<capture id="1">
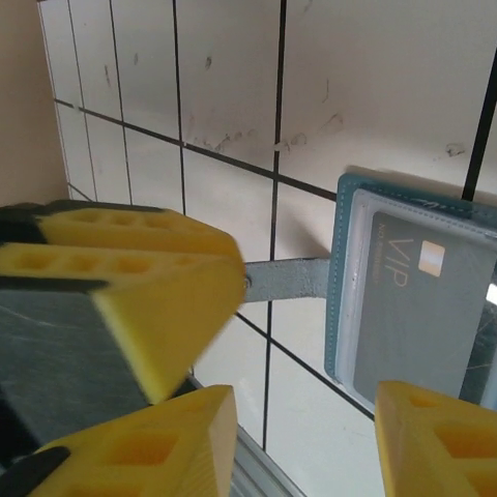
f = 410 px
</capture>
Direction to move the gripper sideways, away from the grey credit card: left.
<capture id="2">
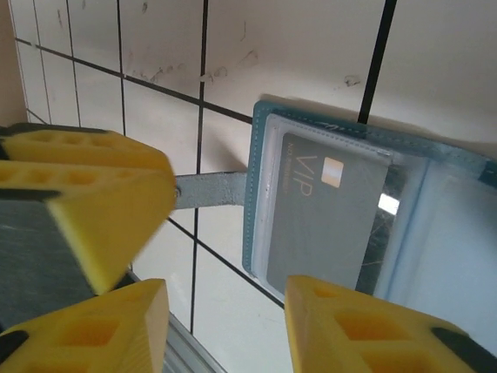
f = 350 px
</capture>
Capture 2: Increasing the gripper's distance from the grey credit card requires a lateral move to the left.
